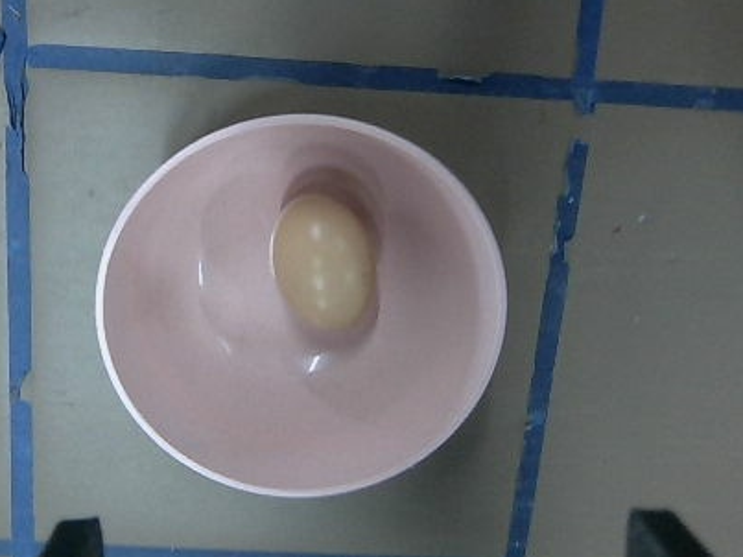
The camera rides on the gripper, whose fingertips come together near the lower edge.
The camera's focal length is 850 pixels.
(1) my fingertips and the pink bowl at (273, 406): how far apart? Report lengths in m. Number only.
Solution: 0.21
(2) how much distance between gripper fingers and the egg at (321, 248)
Report lengths in m. Number only.
Solution: 0.18
